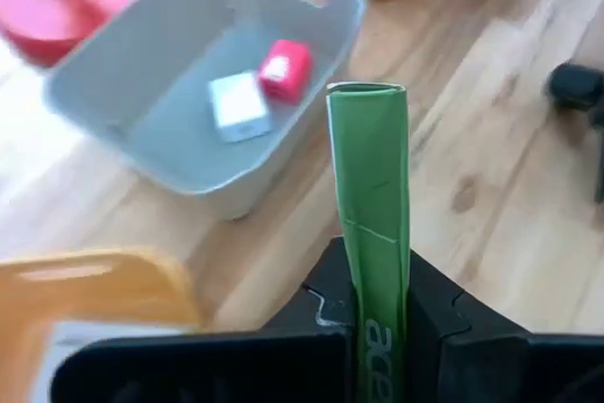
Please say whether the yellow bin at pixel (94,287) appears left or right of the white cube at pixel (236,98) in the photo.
Left

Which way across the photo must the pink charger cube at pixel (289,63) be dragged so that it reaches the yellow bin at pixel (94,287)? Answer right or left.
Left

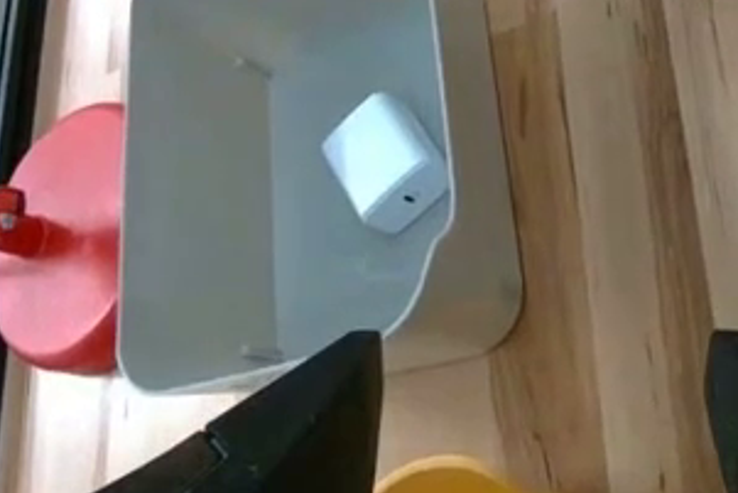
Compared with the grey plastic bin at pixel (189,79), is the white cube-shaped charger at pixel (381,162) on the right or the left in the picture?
Right

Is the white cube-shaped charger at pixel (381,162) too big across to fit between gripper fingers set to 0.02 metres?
Yes

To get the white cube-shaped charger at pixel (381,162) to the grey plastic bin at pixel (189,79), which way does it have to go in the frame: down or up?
Up

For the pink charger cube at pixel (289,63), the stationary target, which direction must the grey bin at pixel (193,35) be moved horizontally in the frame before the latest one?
Right

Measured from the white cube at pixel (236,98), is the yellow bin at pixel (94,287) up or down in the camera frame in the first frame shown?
Down

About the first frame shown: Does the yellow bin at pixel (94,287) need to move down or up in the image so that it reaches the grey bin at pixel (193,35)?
Up

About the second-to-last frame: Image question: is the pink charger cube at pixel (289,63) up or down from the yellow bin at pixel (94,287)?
Up

